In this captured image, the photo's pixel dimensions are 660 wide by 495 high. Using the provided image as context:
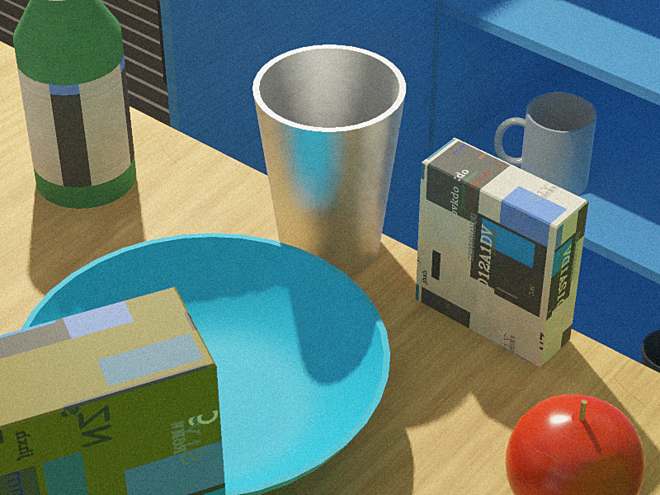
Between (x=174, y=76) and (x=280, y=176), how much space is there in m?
0.806

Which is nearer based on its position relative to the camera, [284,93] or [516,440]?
[516,440]

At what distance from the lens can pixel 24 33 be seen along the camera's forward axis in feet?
2.591

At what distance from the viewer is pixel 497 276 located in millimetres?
736

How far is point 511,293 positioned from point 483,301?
21 mm

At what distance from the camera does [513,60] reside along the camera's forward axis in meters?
2.062

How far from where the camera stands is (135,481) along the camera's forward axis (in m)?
0.503

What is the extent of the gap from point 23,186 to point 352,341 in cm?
23.6

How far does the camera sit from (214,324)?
0.764 m

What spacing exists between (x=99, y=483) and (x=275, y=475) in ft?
0.628

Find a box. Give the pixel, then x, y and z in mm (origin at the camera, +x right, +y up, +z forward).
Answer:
[499, 250], at (80, -1, 725)

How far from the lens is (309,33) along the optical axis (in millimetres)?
1686

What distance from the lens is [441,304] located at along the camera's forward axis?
0.775 metres

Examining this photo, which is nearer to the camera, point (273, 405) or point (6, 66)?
point (273, 405)

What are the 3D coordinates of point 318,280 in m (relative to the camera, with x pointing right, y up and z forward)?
(-0.006, -0.016, 0.755)

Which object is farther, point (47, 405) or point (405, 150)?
point (405, 150)

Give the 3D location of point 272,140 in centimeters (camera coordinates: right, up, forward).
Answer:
(-2.8, 5.2, 74.7)

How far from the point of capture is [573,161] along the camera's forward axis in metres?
1.912
